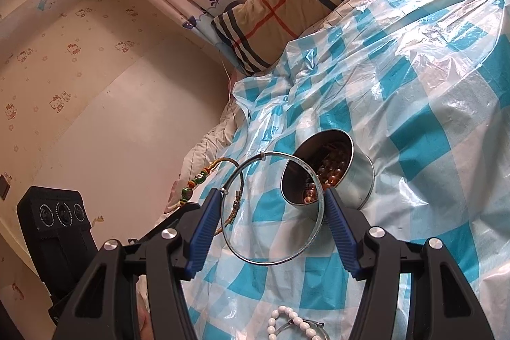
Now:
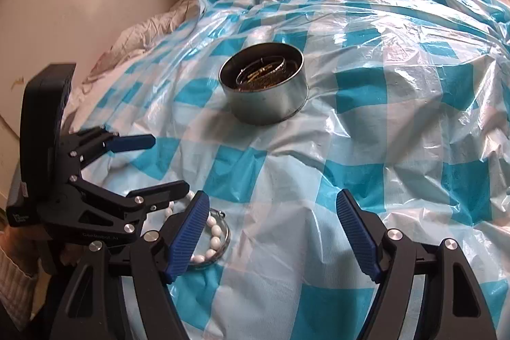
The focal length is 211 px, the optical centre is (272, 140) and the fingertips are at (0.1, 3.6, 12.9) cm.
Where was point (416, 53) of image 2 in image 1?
[451, 62]
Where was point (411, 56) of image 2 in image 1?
[448, 69]
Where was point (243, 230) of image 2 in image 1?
[342, 335]
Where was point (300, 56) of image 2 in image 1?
[348, 138]
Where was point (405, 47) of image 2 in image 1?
[438, 62]
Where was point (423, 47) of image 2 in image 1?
[452, 47]
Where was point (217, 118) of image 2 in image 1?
[296, 228]
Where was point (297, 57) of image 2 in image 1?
[346, 140]
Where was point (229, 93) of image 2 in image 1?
[298, 206]
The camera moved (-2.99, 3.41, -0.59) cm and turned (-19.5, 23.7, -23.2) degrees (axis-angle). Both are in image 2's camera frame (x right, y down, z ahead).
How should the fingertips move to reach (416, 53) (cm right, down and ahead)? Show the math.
Match in image 1: (451, 62)
Lens distortion: too large to triangulate
Depth by eye ≈ 18.8 cm
Right of the camera ≈ 16.9 cm
Down from the camera ≈ -10.2 cm
Offset = (right, down, depth) − fingertips = (16.9, -10.2, 18.8) − (0.1, 3.6, 12.9) = (16.8, -13.8, 5.9) cm
Between the fingers? no
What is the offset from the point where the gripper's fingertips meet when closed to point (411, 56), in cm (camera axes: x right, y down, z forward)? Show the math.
Match in image 1: (448, 69)
Lens distortion: too large to triangulate
Depth by eye ≈ 18.6 cm
Right of the camera ≈ 15.6 cm
Down from the camera ≈ -9.6 cm
Offset = (right, down, depth) − fingertips = (15.6, -9.6, 18.6) − (0.1, 3.6, 12.9) = (15.5, -13.2, 5.7) cm
Between the fingers? no
